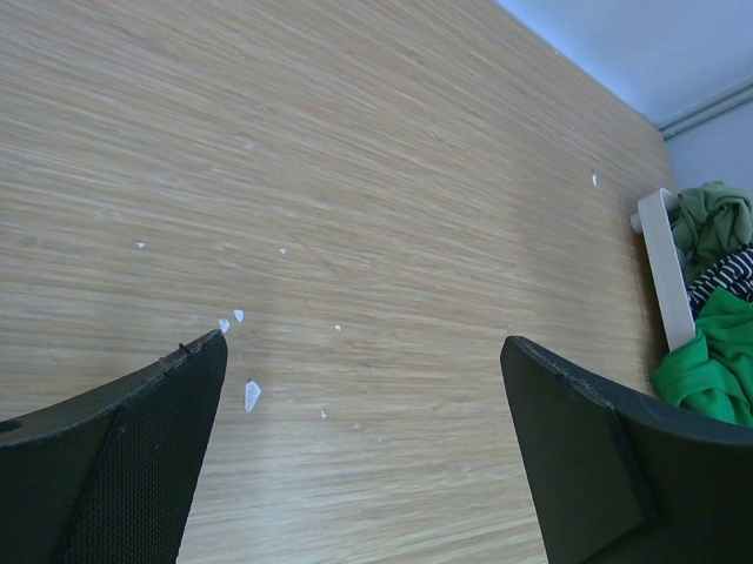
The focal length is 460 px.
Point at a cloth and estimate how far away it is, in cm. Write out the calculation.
Location: (712, 217)
Edges: (703, 184), (722, 256)
Apparent span = sqrt((722 - 703)^2 + (256 - 184)^2) = 74 px
Actual span ≈ 10.2 cm
Distance = focal length * actual span / apparent span = 460 * 10.2 / 74 = 63.4 cm
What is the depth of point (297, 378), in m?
0.270
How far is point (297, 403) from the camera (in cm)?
26.5
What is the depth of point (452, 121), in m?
0.440
